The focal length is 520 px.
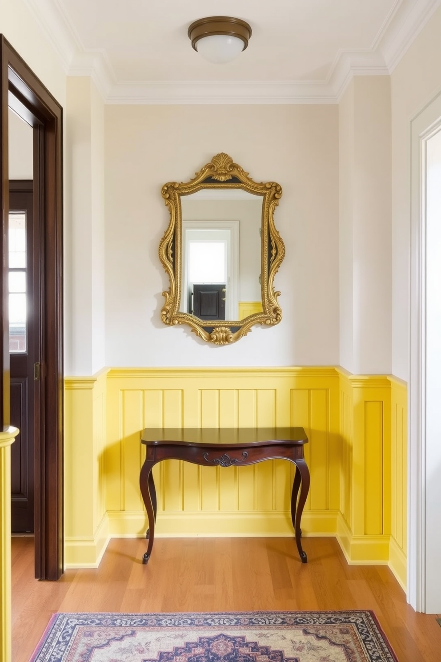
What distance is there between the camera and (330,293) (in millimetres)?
3068

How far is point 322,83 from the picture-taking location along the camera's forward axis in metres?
2.96

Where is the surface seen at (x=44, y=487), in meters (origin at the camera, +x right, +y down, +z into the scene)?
(-0.89, 0.79, 2.61)

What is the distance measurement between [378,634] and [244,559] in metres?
0.83

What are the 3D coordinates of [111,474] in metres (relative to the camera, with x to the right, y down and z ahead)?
(-0.64, 0.84, 3.05)

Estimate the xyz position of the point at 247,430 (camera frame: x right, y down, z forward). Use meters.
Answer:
(0.15, 0.56, 2.94)

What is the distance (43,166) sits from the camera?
101 inches

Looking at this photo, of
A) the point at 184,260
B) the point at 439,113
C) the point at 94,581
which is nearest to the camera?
the point at 439,113

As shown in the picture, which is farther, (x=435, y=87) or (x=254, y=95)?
(x=254, y=95)

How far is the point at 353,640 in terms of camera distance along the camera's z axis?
82.9 inches

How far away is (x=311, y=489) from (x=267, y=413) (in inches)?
20.4

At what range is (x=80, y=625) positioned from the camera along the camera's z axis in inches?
86.7

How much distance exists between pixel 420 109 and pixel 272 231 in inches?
40.6

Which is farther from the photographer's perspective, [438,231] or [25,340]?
[25,340]

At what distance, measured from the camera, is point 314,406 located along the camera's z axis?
10.0 feet

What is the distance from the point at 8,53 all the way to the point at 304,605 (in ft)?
8.43

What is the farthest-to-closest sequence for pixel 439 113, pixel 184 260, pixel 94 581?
pixel 184 260 > pixel 94 581 > pixel 439 113

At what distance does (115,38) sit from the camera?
98.1 inches

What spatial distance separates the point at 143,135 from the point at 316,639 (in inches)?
106

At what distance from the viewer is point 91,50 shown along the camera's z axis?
8.54 feet

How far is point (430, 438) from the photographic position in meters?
2.30

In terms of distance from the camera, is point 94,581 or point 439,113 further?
point 94,581

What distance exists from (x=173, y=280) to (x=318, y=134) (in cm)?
121
